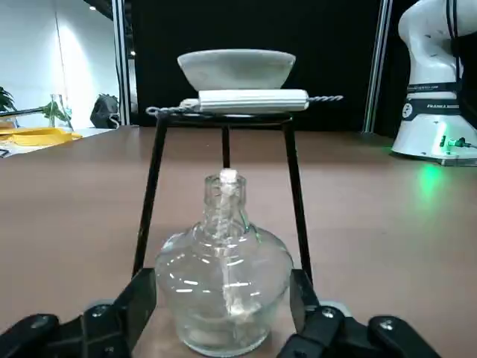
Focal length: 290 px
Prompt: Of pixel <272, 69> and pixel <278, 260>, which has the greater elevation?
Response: Pixel <272, 69> is higher.

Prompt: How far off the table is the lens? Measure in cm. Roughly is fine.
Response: The camera is at 13 cm.

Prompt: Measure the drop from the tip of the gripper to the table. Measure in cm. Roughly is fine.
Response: The drop is 4 cm.

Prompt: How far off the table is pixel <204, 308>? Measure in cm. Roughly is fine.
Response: It's 4 cm up.

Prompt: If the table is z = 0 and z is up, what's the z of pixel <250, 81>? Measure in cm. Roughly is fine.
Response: Its height is 14 cm.

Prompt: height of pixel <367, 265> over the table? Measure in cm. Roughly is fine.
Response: Its height is 0 cm.

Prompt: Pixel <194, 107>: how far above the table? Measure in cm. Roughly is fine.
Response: Its height is 13 cm.

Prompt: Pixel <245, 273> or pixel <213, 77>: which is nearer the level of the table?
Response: It's pixel <245, 273>.

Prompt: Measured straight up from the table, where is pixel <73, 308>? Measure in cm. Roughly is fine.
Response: It's 0 cm up.

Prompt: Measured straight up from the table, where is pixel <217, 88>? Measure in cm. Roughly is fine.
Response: It's 14 cm up.

